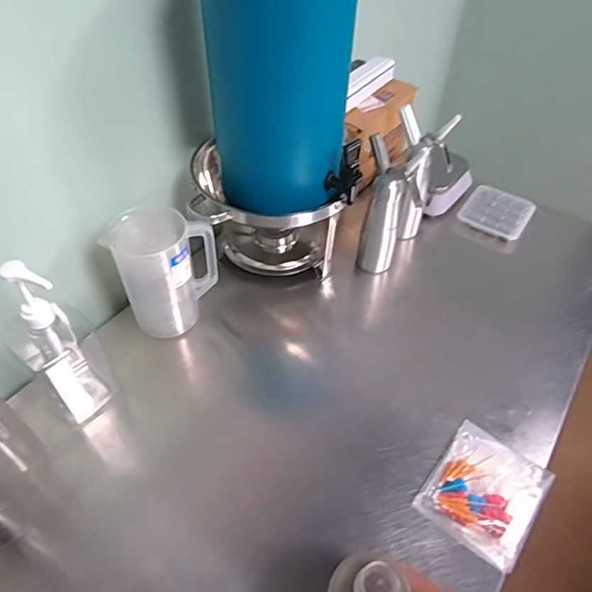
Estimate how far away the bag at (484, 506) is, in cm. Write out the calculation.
Endpoints: (434, 467), (530, 528)
Real size ≈ 17.9 cm
Apparent size = √((530 − 434)² + (528 − 467)²) = 114 px
Focal length ≈ 490 px
Depth = focal length × real size ÷ apparent size = 490 × 17.9 ÷ 114 = 76.9 cm
